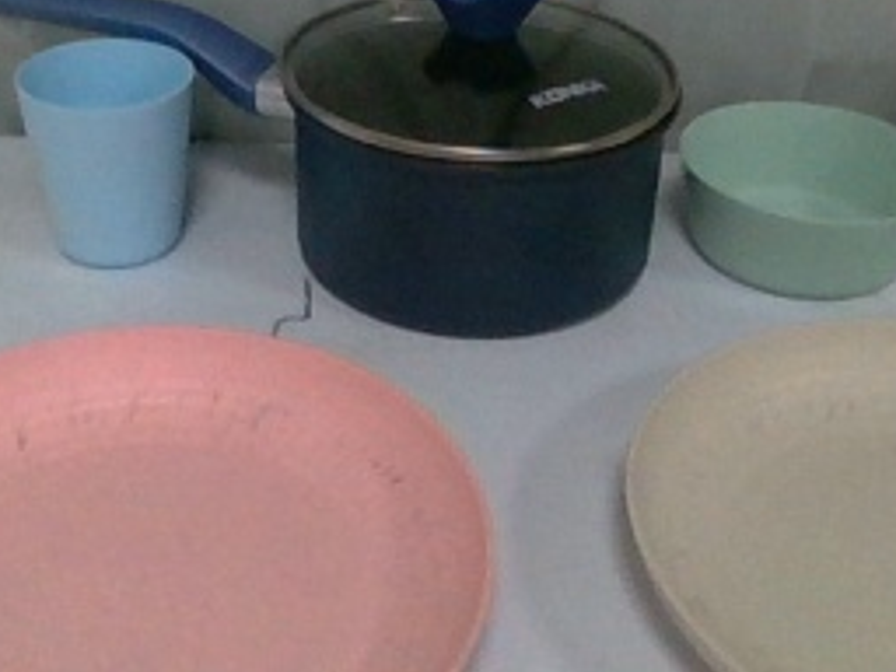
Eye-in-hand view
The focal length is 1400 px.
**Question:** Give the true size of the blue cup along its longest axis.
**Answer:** 10 centimeters

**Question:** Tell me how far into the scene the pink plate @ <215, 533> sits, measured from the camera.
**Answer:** 47 centimeters

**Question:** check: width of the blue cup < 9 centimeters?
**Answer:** Yes

